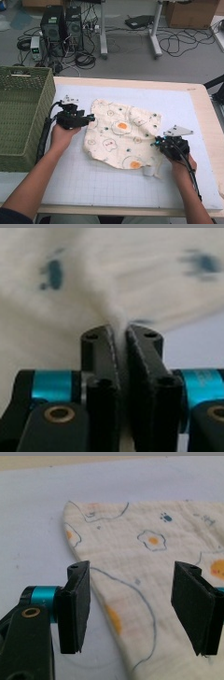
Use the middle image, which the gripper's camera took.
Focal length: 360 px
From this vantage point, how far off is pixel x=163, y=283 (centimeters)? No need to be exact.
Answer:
approx. 15 cm
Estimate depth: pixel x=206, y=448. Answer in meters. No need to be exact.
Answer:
approx. 0.07 m
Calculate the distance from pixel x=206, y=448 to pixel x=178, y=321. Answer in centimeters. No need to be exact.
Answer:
approx. 8 cm
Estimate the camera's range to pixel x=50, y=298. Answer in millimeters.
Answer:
approx. 149 mm
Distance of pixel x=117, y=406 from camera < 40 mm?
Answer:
no
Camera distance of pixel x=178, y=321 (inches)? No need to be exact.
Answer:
approx. 6 in
